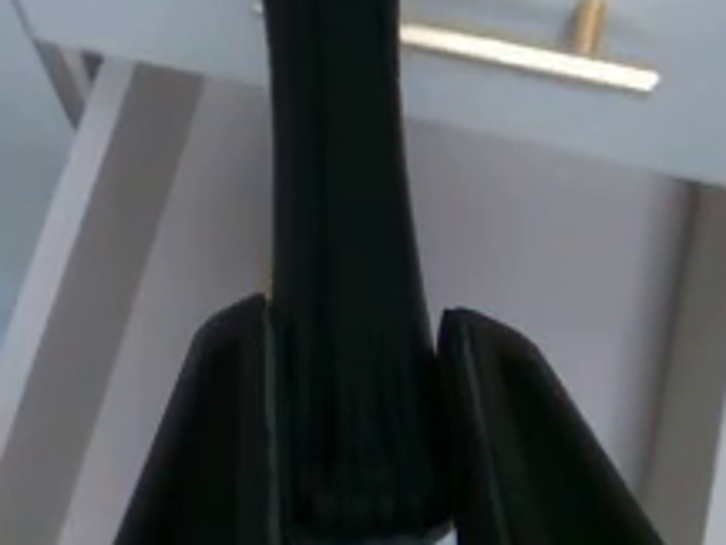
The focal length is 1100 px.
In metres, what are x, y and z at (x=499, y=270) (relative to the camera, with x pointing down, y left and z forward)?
(0.000, -0.077, 0.643)

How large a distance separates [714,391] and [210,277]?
0.957 ft

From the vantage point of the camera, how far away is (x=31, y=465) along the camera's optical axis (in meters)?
0.566

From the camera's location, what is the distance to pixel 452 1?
404 millimetres

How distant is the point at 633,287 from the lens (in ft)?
2.082

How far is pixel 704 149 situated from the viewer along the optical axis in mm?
449

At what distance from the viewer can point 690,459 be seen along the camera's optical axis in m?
0.516

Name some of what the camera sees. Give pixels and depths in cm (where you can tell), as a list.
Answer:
- open drawer [576, 240]: 64.3 cm
- black spoon [337, 169]

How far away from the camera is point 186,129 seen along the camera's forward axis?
68.1cm

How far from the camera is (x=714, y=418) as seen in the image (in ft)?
1.626

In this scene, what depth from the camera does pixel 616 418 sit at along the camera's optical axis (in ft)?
2.012

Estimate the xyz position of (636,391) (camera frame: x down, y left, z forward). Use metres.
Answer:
(0.067, -0.149, 0.615)
